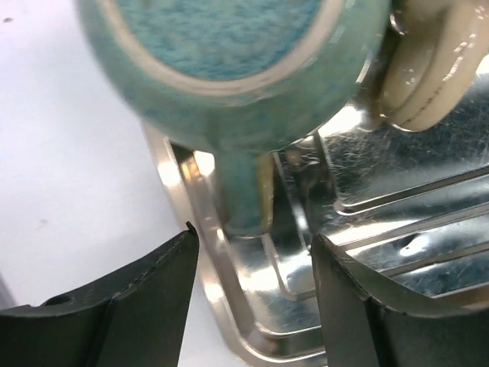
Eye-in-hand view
**Question:** Measured horizontally, which is nearer the right border of the photo: the beige mug at pixel x=448, y=35 or the teal cup at pixel x=236, y=78?
**Answer:** the beige mug

**Question:** If the teal cup at pixel x=236, y=78 and the beige mug at pixel x=448, y=35 swapped places, on which side of the teal cup at pixel x=236, y=78 would the beige mug at pixel x=448, y=35 then be in the image, left or right?
**Answer:** left

